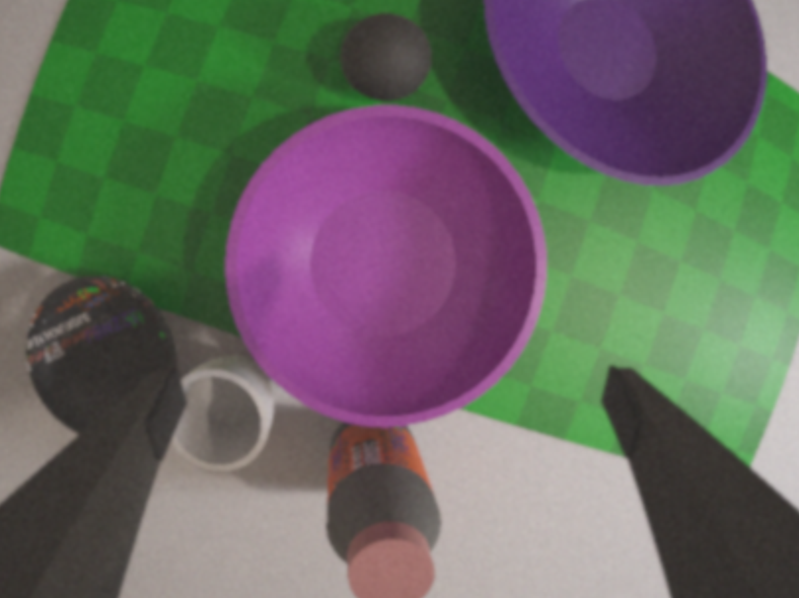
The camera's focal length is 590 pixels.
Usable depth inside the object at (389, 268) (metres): 0.039
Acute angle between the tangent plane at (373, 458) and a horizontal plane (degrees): 90
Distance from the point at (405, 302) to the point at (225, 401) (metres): 0.104
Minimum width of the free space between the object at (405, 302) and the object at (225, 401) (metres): 0.006
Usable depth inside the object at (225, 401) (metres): 0.046
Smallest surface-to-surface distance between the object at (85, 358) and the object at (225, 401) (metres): 0.006
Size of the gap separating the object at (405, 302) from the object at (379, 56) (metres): 0.012
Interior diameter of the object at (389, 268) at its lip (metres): 0.131
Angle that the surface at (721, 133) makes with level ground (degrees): 47
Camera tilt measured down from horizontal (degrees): 82
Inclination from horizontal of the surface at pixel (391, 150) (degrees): 48
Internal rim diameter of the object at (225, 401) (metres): 0.041
